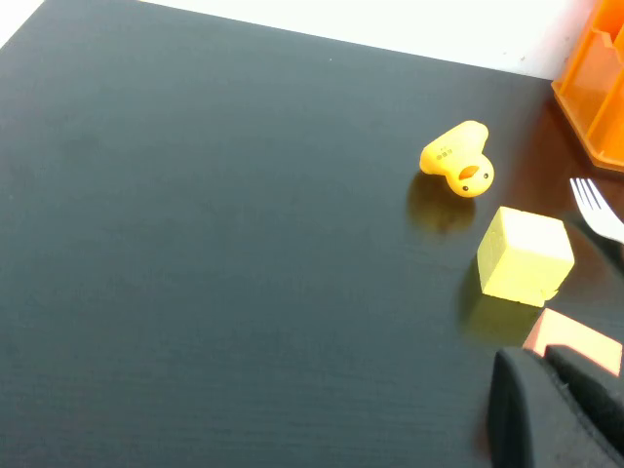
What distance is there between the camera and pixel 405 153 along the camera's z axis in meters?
0.437

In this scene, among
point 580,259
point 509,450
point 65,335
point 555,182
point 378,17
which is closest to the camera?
point 509,450

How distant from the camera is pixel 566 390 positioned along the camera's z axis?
9.2 centimetres

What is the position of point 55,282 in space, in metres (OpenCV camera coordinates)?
(-0.119, 0.019, 0.280)

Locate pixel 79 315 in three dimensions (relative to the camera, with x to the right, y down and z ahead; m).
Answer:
(-0.104, 0.033, 0.269)

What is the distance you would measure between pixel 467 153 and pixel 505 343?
0.444 feet

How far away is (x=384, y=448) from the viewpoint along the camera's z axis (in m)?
0.247

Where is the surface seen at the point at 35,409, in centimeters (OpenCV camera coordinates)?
(-10.6, 6.5, 23.1)

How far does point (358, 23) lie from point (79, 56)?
25.9 centimetres

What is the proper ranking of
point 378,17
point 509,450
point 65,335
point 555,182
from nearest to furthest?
point 509,450
point 65,335
point 555,182
point 378,17

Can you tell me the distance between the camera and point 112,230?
12.37 inches

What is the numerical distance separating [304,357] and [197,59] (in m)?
0.306

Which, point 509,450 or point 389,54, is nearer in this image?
point 509,450

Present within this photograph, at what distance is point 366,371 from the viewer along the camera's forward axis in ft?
0.902

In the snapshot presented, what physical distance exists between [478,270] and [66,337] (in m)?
0.226

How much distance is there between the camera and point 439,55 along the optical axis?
589 mm

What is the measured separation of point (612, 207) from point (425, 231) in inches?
6.60

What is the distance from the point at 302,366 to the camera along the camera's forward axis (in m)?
0.271

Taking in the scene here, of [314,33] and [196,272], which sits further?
[314,33]

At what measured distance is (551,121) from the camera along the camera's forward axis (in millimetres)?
530

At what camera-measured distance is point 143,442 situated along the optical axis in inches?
9.02

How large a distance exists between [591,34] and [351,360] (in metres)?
0.405

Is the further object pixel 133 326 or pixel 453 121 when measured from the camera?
pixel 453 121
